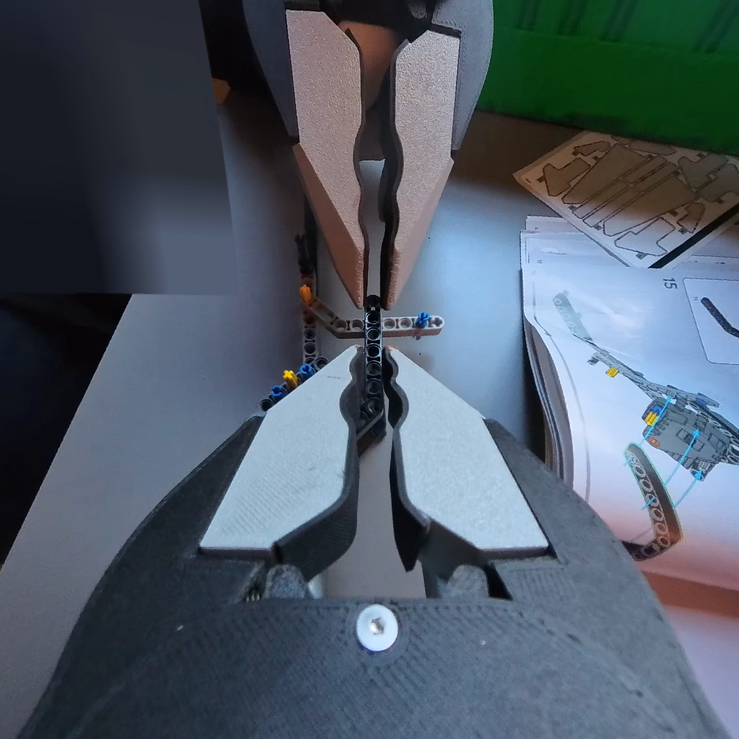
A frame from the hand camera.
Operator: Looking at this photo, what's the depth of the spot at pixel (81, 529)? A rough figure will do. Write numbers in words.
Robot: Eighteen centimetres
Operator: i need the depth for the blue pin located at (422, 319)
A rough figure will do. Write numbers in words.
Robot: Seventeen centimetres
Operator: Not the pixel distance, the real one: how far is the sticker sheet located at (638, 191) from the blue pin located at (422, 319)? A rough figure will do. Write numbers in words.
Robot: Eighteen centimetres
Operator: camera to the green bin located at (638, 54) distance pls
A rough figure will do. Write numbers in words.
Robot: Twenty centimetres
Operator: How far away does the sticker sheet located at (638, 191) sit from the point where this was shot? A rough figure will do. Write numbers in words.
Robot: Twenty-three centimetres
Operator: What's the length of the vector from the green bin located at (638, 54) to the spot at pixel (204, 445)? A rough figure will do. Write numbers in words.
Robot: Thirty-two centimetres
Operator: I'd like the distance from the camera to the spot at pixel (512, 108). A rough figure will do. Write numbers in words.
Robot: Twenty-six centimetres
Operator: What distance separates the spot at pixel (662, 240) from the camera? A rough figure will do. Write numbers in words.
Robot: Twenty-one centimetres
